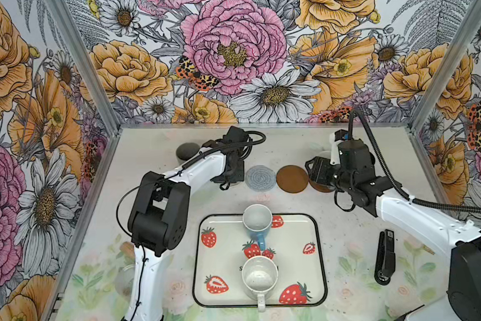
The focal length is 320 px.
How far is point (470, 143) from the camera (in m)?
0.98
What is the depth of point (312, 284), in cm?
84.5
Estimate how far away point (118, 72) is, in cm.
109.8
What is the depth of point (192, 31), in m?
0.99
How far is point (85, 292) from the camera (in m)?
0.84
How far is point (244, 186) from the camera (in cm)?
106.1
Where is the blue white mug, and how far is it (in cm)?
(257, 218), 92.8 cm
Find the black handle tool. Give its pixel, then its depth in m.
(385, 265), 0.835 m
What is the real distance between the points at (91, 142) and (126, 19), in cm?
44.5
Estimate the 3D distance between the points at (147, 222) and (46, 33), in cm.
67.0
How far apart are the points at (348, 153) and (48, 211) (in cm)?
81.5
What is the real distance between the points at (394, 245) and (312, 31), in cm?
68.5
